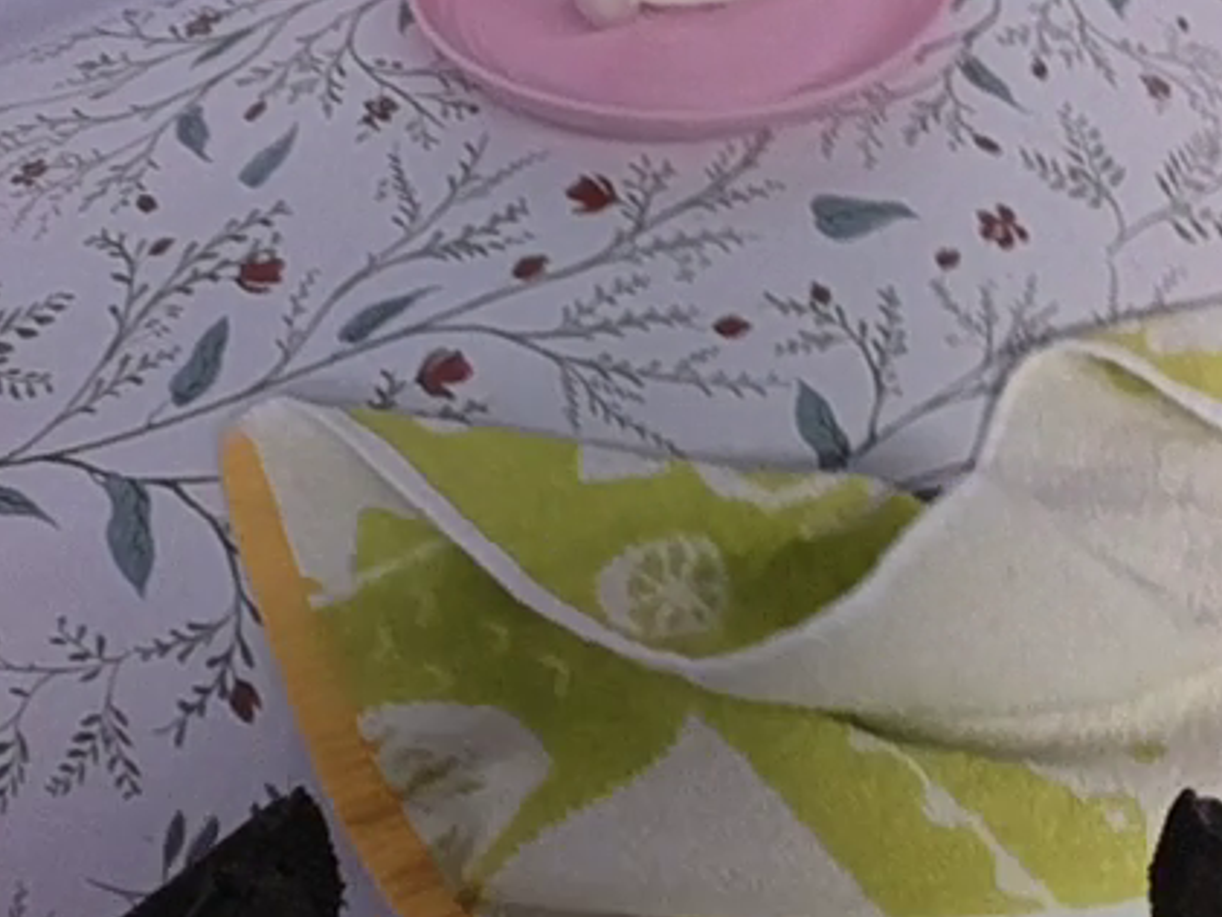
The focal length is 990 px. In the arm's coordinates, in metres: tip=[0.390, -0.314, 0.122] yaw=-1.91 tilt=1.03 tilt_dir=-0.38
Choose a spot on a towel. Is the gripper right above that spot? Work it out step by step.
Towel: at (703, 750)
Going straight down, the gripper lands at: (715, 907)
Error right in the image ≈ -0.002 m
Error up in the image ≈ 0.033 m
Image right, in the arm's axes = (cos(yaw), sin(yaw)) = (cos(-1.91), sin(-1.91)) = (-0.333, -0.943)
Image up, in the arm's axes = (-sin(yaw), cos(yaw)) = (0.943, -0.333)
Move = error right × image right + error up × image up = -0.002 × (-0.333, -0.943) + 0.033 × (0.943, -0.333) = (0.032, -0.009) m
New position = tip + move = (0.390, -0.314) + (0.032, -0.009) = (0.422, -0.323) m
Distance to move = √(0.032² + (-0.009)²) = 0.033 m
Lined up (within 0.02 m)? 0.033 ≥ 0.02, so no
